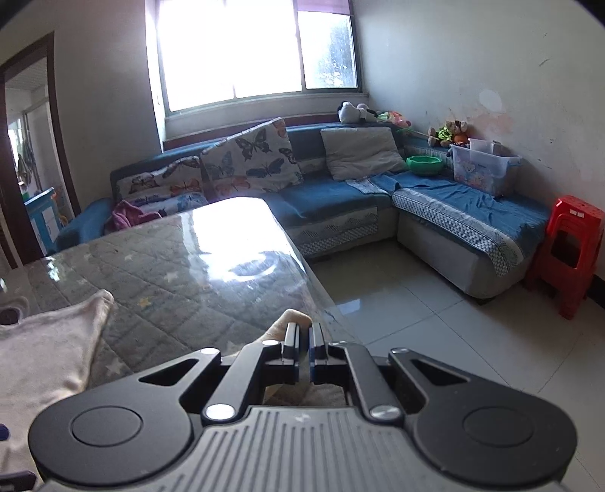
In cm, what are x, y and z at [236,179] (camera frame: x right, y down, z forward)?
(-42.8, -54.2, 174.2)

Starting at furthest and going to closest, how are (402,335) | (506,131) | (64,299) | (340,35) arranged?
(340,35) > (506,131) > (402,335) > (64,299)

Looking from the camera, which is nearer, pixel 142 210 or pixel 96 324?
pixel 96 324

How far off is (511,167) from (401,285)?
981 mm

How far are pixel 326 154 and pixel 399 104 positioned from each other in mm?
1039

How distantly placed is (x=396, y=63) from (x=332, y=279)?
6.952 feet

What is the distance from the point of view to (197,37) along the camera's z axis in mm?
1899

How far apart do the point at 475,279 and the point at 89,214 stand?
2.05m

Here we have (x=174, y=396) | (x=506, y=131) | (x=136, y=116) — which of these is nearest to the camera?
(x=174, y=396)

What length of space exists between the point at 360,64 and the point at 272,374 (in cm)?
331.5

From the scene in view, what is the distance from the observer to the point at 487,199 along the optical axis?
1.28 m

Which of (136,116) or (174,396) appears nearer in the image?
(174,396)

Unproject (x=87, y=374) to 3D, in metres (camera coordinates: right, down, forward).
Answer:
(-0.212, 0.110, 0.200)

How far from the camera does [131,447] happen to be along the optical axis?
40 millimetres

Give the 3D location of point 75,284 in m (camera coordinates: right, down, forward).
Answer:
(-0.387, 0.037, 0.364)

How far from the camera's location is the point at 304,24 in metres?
2.14

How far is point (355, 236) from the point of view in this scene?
1.57 metres

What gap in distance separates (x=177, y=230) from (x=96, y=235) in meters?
1.16

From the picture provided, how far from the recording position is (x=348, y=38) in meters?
2.33

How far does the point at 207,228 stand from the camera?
49.1 centimetres

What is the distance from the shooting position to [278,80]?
2.39 meters

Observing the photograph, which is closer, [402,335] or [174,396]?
[174,396]

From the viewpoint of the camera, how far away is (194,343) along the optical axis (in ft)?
0.81
